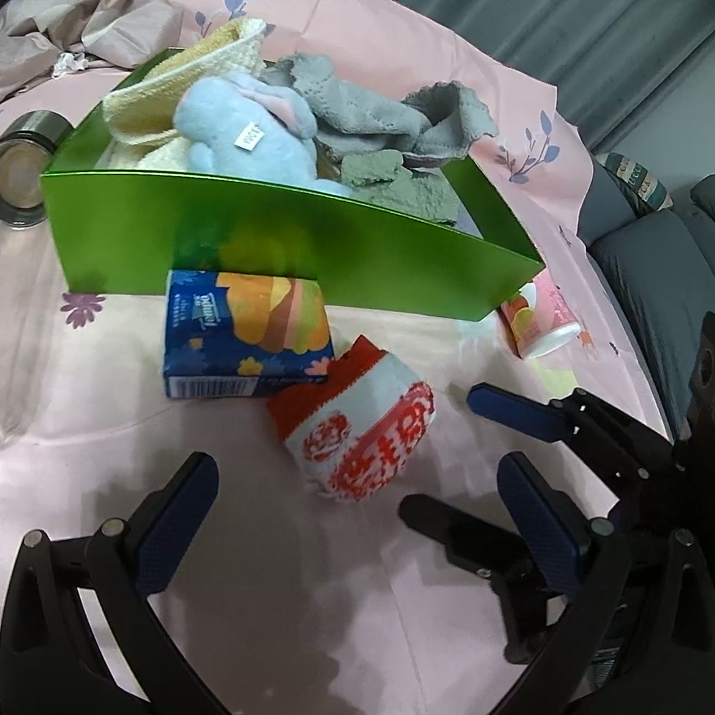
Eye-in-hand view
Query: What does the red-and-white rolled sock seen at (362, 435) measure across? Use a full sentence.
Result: The estimated width of the red-and-white rolled sock seen at (362, 435) is 5.8 cm.
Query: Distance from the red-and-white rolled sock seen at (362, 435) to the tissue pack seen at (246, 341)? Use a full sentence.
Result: Taking depth into account, the tissue pack seen at (246, 341) and the red-and-white rolled sock seen at (362, 435) are 5.5 cm apart.
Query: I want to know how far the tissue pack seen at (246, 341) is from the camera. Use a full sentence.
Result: The camera is separated from the tissue pack seen at (246, 341) by 12.2 cm.
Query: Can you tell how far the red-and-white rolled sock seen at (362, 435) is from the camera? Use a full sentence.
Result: Measured from the camera, the red-and-white rolled sock seen at (362, 435) is 11.4 cm away.
